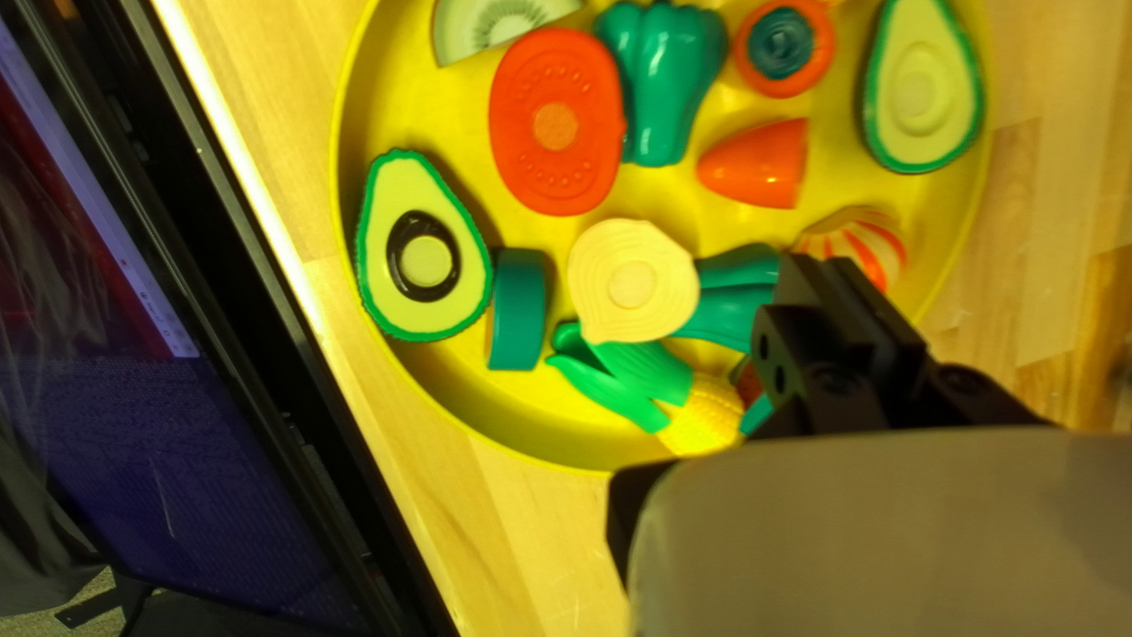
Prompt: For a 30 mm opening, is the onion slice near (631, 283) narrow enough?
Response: nope

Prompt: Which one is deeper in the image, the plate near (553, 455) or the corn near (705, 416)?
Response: the plate

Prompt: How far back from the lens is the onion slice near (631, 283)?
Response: approx. 239 mm

